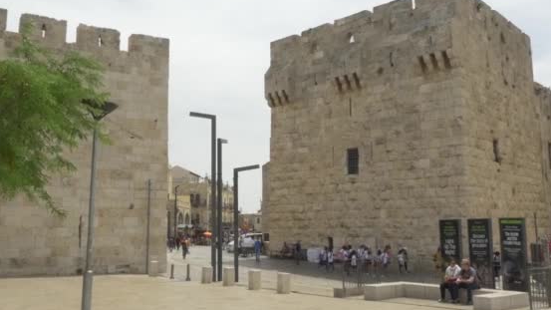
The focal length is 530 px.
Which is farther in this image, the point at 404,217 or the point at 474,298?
the point at 404,217

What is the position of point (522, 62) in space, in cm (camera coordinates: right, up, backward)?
(1187, 445, -2573)

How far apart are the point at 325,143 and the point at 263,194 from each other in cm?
1416

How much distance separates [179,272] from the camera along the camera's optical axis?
19843 millimetres

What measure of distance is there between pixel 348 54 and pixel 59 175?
44.2 feet

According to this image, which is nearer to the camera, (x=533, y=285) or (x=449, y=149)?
(x=533, y=285)

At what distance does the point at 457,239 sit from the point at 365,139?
30.9ft

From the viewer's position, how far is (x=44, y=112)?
22.0 feet

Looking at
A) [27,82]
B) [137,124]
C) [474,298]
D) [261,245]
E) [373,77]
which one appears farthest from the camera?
[261,245]

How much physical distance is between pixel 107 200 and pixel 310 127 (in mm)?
10887

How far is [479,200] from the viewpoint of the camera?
2008cm

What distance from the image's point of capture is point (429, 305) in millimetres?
11667

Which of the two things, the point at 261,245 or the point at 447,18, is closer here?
the point at 447,18

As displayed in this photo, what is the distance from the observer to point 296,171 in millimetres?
26119

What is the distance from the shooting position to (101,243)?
719 inches

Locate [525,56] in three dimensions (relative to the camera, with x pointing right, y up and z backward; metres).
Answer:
(12.18, 4.80, -26.09)

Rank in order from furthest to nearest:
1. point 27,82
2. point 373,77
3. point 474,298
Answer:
point 373,77 > point 474,298 > point 27,82

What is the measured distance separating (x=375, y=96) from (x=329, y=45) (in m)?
3.82

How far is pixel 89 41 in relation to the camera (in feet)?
61.6

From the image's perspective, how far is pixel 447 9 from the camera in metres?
20.5

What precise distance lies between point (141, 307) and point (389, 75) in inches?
610

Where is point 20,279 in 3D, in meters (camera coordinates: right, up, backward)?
(-7.93, -3.87, -16.49)

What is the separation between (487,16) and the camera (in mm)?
22861
